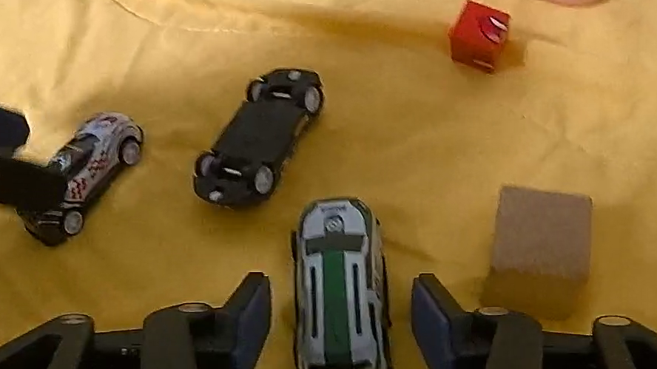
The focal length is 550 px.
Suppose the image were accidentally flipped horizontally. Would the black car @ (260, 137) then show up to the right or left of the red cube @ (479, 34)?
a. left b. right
b. right
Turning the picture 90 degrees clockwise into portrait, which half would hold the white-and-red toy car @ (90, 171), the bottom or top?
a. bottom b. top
b. top
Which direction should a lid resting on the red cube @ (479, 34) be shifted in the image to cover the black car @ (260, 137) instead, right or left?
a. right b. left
b. left
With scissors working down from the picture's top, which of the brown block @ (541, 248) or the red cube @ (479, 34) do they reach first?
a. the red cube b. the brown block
a. the red cube
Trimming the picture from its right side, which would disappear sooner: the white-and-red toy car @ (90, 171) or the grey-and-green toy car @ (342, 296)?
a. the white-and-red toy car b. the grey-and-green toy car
b. the grey-and-green toy car
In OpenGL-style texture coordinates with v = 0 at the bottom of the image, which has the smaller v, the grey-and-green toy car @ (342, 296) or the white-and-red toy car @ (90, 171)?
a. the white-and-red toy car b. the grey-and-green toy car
b. the grey-and-green toy car
